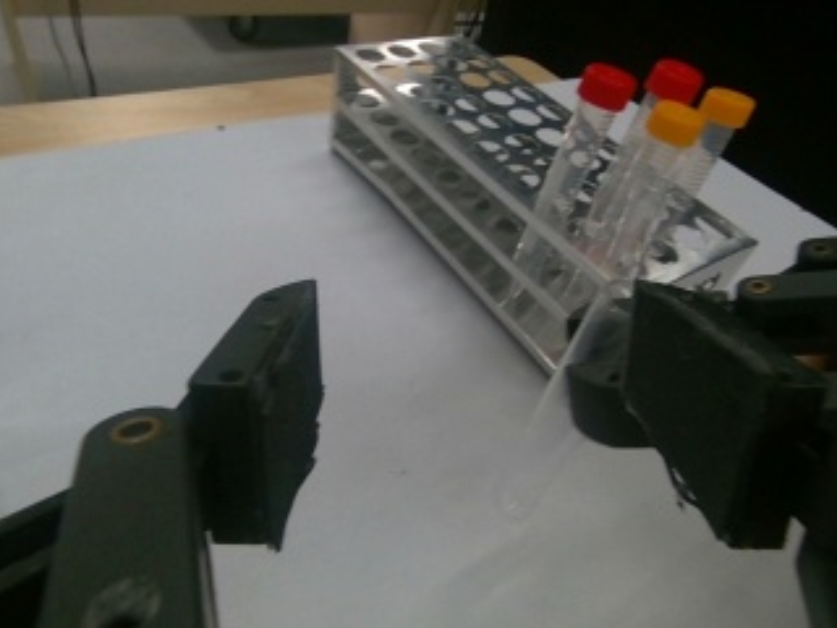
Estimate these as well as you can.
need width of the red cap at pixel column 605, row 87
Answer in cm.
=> 2.0 centimeters
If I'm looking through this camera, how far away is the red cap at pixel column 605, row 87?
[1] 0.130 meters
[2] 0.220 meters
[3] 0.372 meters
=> 2
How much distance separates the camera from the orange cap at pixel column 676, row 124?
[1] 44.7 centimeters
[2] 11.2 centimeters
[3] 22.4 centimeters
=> 3
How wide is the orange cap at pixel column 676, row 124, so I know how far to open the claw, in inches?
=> 0.8 inches
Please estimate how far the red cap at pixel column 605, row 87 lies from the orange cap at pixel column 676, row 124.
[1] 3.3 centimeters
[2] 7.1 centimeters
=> 1
